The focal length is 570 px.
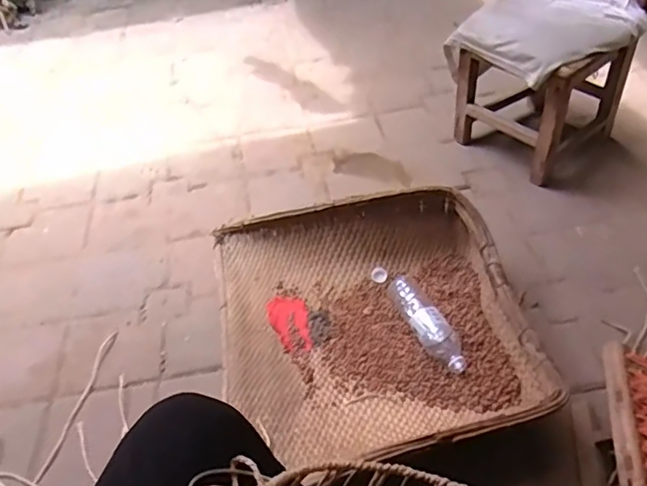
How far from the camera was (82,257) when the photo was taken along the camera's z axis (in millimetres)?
1404

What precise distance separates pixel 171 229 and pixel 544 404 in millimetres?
983

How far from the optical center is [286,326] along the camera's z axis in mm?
1142

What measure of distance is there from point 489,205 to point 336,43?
1.103 meters

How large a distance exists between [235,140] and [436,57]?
78.8 centimetres

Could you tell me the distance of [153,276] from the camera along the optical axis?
1316 millimetres

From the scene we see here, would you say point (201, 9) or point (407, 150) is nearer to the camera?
point (407, 150)

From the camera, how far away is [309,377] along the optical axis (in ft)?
3.462

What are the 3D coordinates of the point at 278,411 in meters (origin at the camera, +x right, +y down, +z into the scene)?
(-0.079, 0.295, 0.990)

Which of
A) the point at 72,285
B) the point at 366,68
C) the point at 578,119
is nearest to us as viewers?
the point at 72,285

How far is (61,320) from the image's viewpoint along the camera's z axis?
124.5cm

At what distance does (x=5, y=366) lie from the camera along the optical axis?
1.160m

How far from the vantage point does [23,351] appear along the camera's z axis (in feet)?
3.891

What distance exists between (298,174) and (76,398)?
2.648ft

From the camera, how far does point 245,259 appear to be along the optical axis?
126.3 centimetres

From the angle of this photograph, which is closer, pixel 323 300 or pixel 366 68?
pixel 323 300

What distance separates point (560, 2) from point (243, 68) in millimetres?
1103

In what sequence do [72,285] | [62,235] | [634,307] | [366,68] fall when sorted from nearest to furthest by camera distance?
[634,307] < [72,285] < [62,235] < [366,68]

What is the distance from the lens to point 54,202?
1.586 metres

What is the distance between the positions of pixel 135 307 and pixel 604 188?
3.882ft

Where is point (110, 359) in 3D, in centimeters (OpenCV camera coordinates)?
(-42.4, 23.3, 113.8)

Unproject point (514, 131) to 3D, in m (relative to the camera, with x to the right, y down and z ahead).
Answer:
(0.538, -0.311, 1.616)
